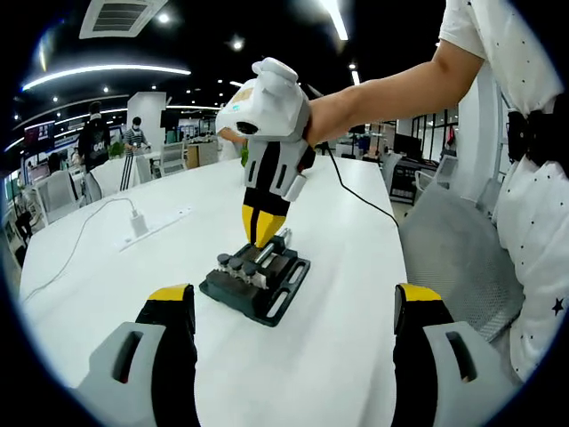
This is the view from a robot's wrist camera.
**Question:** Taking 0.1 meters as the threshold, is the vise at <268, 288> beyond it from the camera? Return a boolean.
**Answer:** True

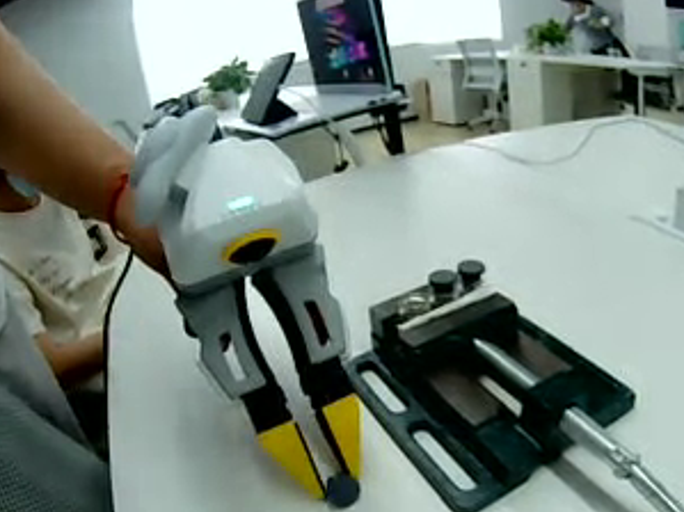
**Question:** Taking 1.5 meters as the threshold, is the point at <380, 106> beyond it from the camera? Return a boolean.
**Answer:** False

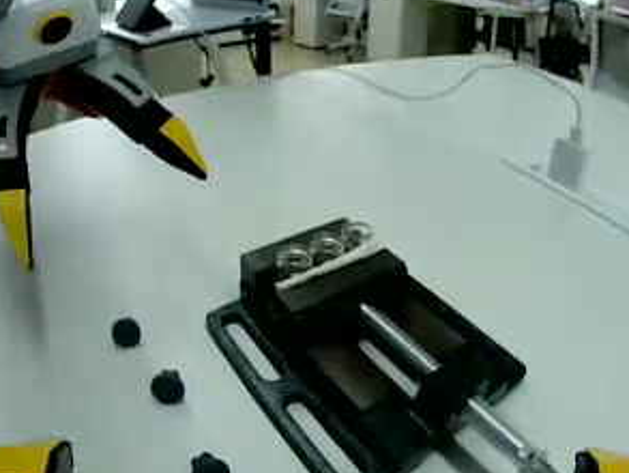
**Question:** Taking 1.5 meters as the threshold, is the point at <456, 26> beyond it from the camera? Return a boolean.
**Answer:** True

